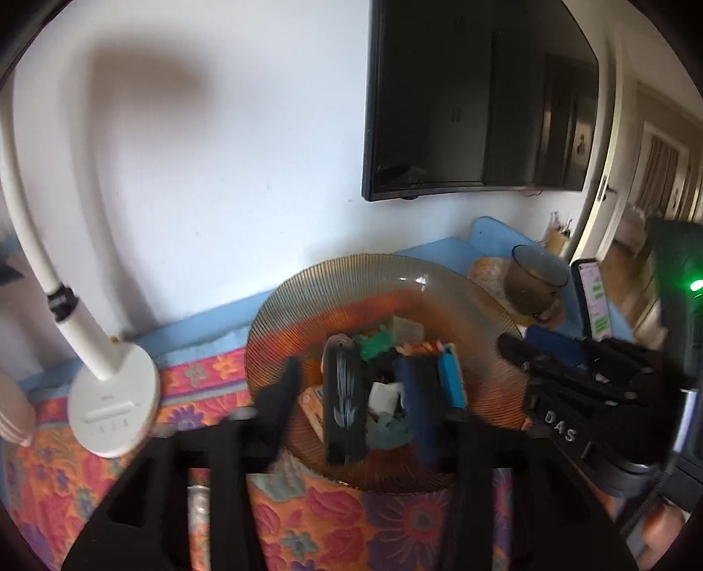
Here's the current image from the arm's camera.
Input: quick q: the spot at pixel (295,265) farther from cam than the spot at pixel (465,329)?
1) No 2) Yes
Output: 2
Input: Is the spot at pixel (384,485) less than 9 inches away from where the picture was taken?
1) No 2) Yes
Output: 2
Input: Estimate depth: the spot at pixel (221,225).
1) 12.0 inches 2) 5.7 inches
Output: 1
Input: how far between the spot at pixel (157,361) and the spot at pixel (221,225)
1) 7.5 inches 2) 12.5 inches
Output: 1
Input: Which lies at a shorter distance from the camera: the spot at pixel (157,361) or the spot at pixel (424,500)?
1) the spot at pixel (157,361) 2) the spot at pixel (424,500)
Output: 2
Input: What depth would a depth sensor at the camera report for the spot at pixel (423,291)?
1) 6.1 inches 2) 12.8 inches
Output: 2
